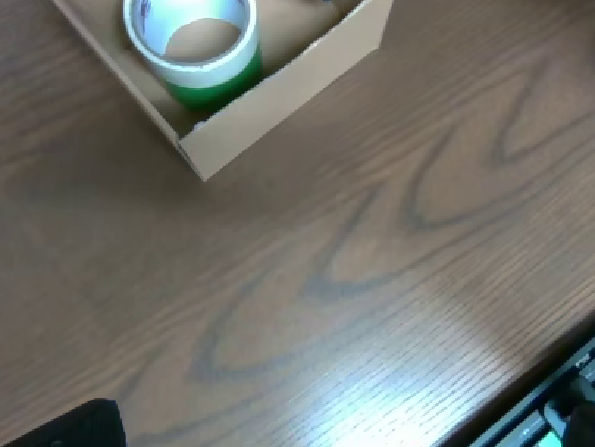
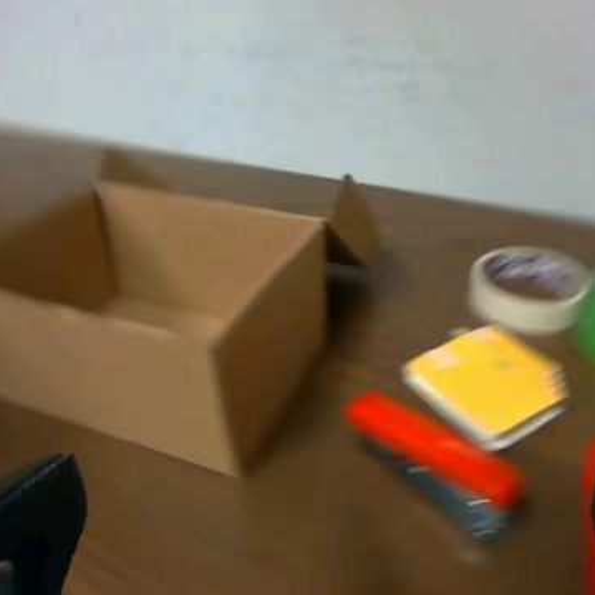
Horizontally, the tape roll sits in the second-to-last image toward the left.
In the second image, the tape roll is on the right.
